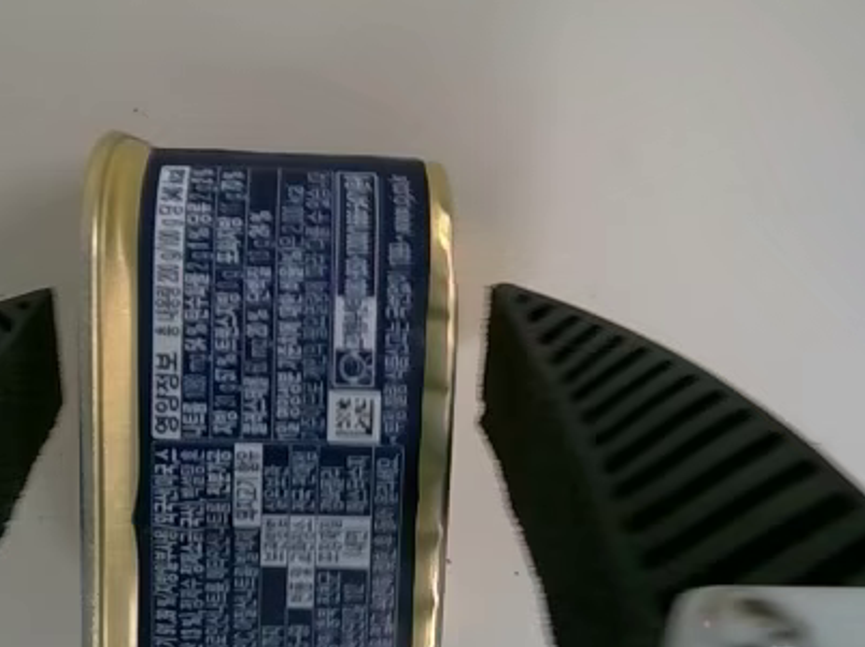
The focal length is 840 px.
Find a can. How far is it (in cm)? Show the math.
Location: (278, 491)
Edge pixels: (87, 457), (448, 460)
Size in pixels = √((448 − 87)² + (460 − 457)²) = 361 px
Real size ≈ 5.2 cm
Distance = focal length × real size ÷ size in pixels = 840 × 5.2 ÷ 361 = 12.1 cm
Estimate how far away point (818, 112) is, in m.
0.166
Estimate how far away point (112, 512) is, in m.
0.120
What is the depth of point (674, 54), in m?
0.165
